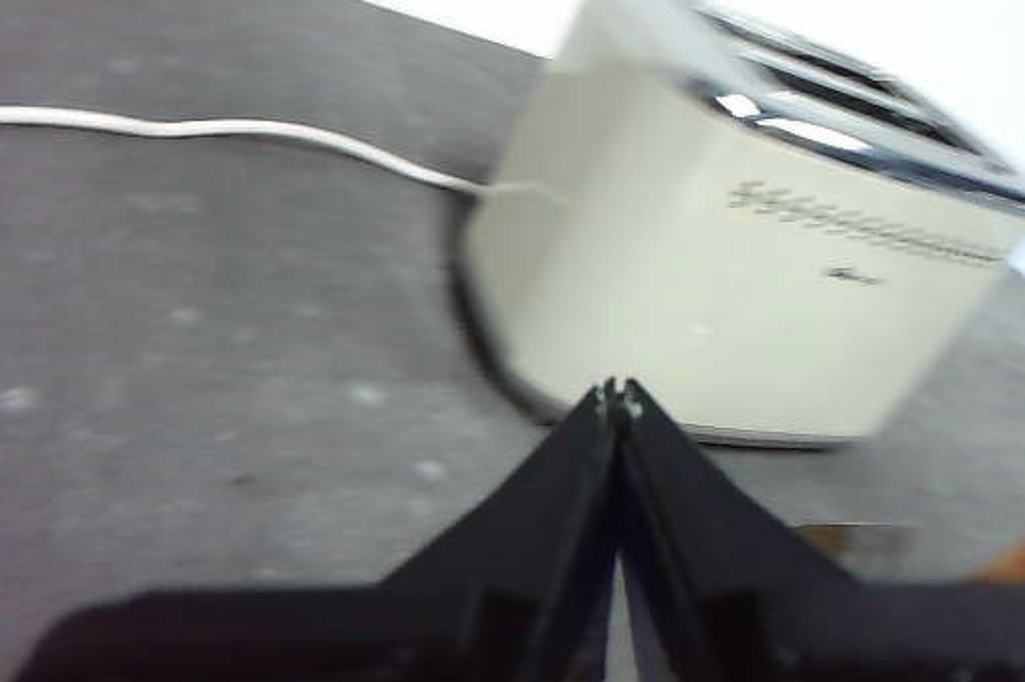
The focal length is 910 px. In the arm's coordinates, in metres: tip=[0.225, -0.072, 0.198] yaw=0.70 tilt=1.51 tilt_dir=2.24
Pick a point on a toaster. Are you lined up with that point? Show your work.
Toaster: at (763, 287)
Going straight down, the gripper lands: below the image
Offset right in the image ~ 0.103 m
Offset up in the image ~ 0.235 m
Image right, in the arm's axes = (cos(yaw), sin(yaw)) = (cos(0.70), sin(0.70)) = (0.765, 0.644)
Image up, in the arm's axes = (-sin(yaw), cos(yaw)) = (-0.644, 0.765)
Move = offset right * image right + offset up * image up = 0.103 * (0.765, 0.644) + 0.235 * (-0.644, 0.765) = (-0.073, 0.246) m
New position = tip + move = (0.225, -0.072) + (-0.073, 0.246) = (0.152, 0.174) m
Length of the move = sqrt((-0.073)**2 + 0.246**2) = 0.257 m
Lined up (within 0.02 m)? 0.257 >= 0.02, so no
